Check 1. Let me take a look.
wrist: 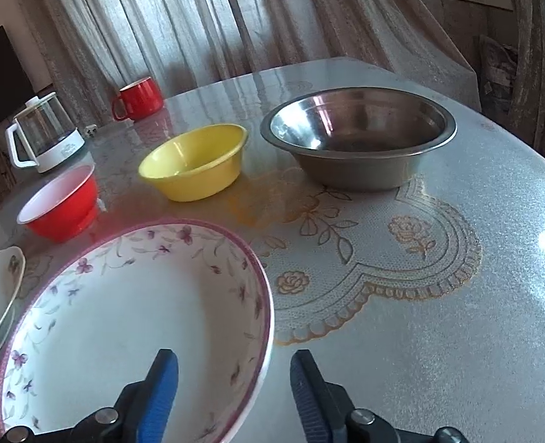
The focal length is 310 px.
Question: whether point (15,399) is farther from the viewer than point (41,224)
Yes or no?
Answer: no

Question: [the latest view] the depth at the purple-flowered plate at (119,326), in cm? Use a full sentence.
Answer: The depth of the purple-flowered plate at (119,326) is 18.3 centimetres.

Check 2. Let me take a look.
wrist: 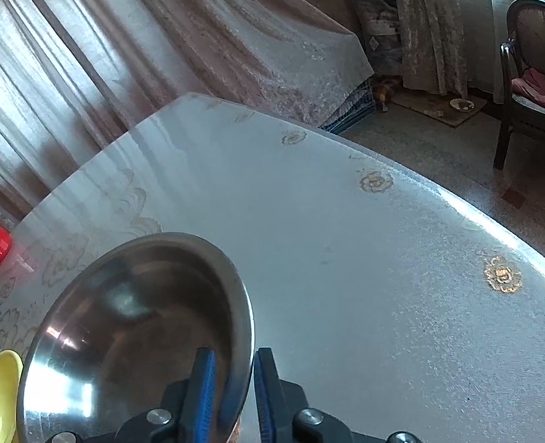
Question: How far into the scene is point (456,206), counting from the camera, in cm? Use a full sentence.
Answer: The distance between the lens and point (456,206) is 19.7 centimetres.

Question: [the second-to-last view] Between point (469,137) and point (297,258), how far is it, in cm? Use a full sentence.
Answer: The real-world distance between point (297,258) and point (469,137) is approximately 27.9 centimetres.

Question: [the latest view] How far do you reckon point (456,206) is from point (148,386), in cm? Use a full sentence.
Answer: Measured point to point, point (456,206) and point (148,386) are 24.0 centimetres apart.

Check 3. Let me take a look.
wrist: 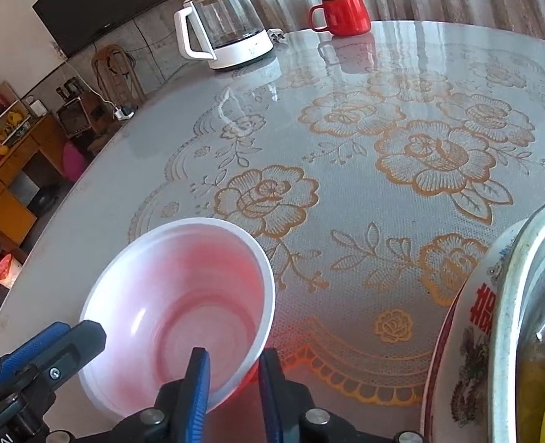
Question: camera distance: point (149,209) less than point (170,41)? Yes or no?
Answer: yes

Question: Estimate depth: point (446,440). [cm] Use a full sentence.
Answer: From the lens, point (446,440) is about 7.8 centimetres away.

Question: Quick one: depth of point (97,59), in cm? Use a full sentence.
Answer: Seen from the camera, point (97,59) lies at a depth of 181.3 centimetres.

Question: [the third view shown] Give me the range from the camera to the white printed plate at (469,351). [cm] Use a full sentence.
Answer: The camera's distance to the white printed plate at (469,351) comes out to 9.8 centimetres.

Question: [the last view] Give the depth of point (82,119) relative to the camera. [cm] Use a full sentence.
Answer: Relative to the camera, point (82,119) sits at a depth of 213.7 centimetres.

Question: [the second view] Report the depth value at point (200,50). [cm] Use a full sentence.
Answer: The distance from the camera to point (200,50) is 132.0 centimetres.

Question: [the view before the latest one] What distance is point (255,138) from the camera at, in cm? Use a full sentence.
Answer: The photo places point (255,138) at a depth of 35.7 centimetres.

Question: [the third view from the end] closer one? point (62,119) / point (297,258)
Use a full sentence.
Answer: Measured from the camera, the closer of point (62,119) and point (297,258) is point (297,258).

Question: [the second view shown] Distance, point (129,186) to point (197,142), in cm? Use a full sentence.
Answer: The Euclidean distance from point (129,186) to point (197,142) measures 11.2 centimetres.

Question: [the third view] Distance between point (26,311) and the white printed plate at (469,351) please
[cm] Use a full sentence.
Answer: From point (26,311) to the white printed plate at (469,351) it is 39.0 centimetres.

